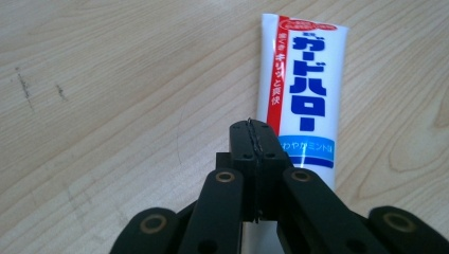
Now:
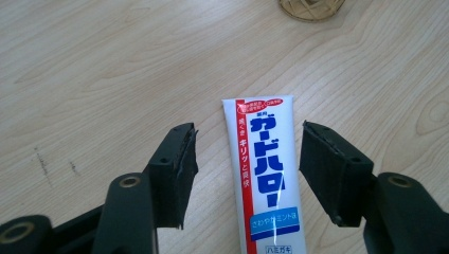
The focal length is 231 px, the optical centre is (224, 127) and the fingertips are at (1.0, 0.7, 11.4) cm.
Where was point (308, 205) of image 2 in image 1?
[346, 149]
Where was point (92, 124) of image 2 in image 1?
[86, 45]
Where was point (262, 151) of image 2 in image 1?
[302, 71]
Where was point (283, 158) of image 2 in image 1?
[328, 83]
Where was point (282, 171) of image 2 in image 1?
[324, 97]
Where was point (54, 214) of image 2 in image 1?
[34, 141]
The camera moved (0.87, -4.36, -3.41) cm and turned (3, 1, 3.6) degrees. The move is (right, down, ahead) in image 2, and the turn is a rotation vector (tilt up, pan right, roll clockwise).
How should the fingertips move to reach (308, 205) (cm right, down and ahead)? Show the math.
Same point in image 1: (346, 149)
Lens distortion: small
Corrected for the turn = (346, 149) rotated by (-3, -1, -3.6) degrees = (343, 153)
Disparity in y = 153 - 205 = -52 px
Pixels from centre = 153 - 127 = 26 px
Depth = (focal length * move down - pixels from centre * move ahead) / disparity = (231 * (-4.36) - 26 * (-3.41)) / (-52) = (-1007.16 - (-88.66)) / (-52) = -918.5 / (-52) = 17.7 cm
Right of the camera = (x - centre x) * depth / focal length = (308 - 224) * 17.7 / 231 = 6.4 cm
Down from the camera = (y - centre y) * depth / focal length = (205 - 127) * 17.7 / 231 = 6.0 cm
From the fingertips = (right, down, depth) - fingertips = (6.4, 6.0, 17.7) - (1.0, 0.7, 11.4) = (5.4, 5.3, 6.3) cm
Would the fingertips close on that exact spot? no
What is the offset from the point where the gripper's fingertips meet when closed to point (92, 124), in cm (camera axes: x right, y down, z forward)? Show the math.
Same point in image 1: (86, 45)
Lens distortion: small
Corrected for the turn = (86, 45) rotated by (-3, -1, -3.6) degrees = (78, 66)
Disparity in y = 66 - 124 = -58 px
Pixels from centre = 66 - 127 = -61 px
Depth = (focal length * move down - pixels from centre * move ahead) / disparity = (231 * (-4.36) - (-61) * (-3.41)) / (-58) = (-1007.16 - 208.01) / (-58) = -1215.17 / (-58) = 21.0 cm
Right of the camera = (x - centre x) * depth / focal length = (92 - 224) * 21.0 / 231 = -12.0 cm
Down from the camera = (y - centre y) * depth / focal length = (124 - 127) * 21.0 / 231 = -0.3 cm
From the fingertips = (right, down, depth) - fingertips = (-12.0, -0.3, 21.0) - (1.0, 0.7, 11.4) = (-13.0, -1.0, 9.6) cm
Would the fingertips close on that exact spot? no
